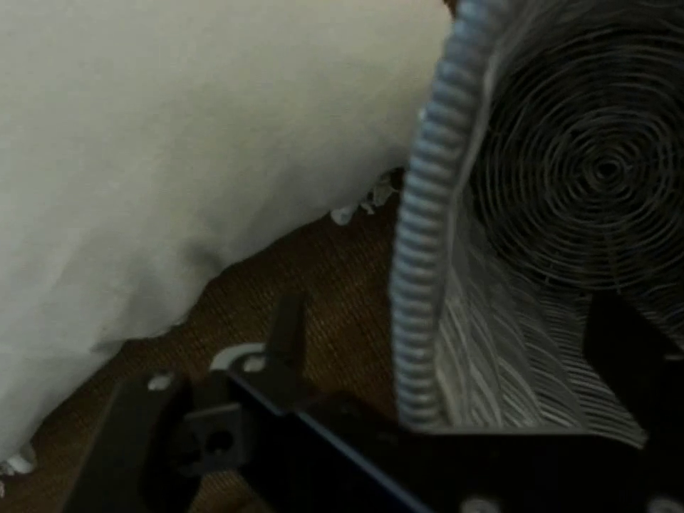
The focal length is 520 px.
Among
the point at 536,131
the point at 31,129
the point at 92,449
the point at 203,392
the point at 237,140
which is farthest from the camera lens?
the point at 536,131

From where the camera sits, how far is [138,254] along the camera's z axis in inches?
8.12

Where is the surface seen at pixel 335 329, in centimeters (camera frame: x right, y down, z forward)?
(-0.4, 4.9, 34.7)

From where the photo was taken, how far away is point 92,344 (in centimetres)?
23.0

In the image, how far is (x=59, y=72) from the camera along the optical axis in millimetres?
171

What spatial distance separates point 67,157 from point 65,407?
0.227m

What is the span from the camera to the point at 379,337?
35.2 centimetres

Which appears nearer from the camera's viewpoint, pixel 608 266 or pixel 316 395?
pixel 316 395

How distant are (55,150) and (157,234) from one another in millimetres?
46

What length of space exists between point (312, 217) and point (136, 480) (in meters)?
0.185

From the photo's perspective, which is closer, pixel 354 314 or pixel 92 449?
pixel 92 449

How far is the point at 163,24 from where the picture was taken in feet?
0.582

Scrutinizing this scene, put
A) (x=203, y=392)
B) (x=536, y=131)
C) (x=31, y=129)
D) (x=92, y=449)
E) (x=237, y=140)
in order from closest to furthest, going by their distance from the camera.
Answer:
1. (x=92, y=449)
2. (x=203, y=392)
3. (x=31, y=129)
4. (x=237, y=140)
5. (x=536, y=131)

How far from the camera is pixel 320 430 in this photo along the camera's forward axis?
3.43 inches

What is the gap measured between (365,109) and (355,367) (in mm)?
191

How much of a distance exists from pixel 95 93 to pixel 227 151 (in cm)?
4.8

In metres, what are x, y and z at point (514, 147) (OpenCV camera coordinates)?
(0.114, -0.072, 0.346)

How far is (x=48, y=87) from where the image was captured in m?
0.171

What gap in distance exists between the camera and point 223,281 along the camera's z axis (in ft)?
1.095

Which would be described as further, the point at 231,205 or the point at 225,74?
the point at 231,205

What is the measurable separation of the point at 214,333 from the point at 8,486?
0.580 ft

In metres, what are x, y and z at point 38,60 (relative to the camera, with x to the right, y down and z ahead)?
(-0.097, -0.063, 0.169)

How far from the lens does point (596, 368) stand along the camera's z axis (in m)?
0.154
